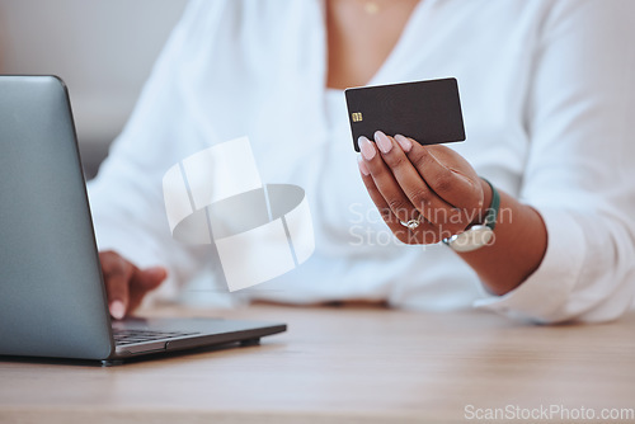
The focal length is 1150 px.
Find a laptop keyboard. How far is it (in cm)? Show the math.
Location: (145, 335)
Edge pixels: (113, 337), (198, 333)
Size in pixels = √((198 - 113)² + (337 - 333)²) = 85 px
Physical size ≈ 6.6 cm
Depth = focal length · physical size / size in pixels = 1150 · 6.6 / 85 = 89.3 cm
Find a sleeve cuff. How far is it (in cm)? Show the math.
Location: (548, 274)
Edge pixels: (521, 318), (575, 222)
Size in pixels = √((575 - 521)² + (318 - 222)²) = 110 px
Physical size ≈ 9.9 cm
Depth = focal length · physical size / size in pixels = 1150 · 9.9 / 110 = 103.5 cm
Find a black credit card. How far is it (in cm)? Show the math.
Location: (408, 111)
Edge pixels: (348, 109), (461, 113)
Size in pixels = √((461 - 348)² + (113 - 109)²) = 113 px
Physical size ≈ 8.2 cm
Depth = focal length · physical size / size in pixels = 1150 · 8.2 / 113 = 83.5 cm
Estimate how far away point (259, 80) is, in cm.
132.1
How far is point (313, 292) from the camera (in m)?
1.238
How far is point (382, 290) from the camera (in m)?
1.228
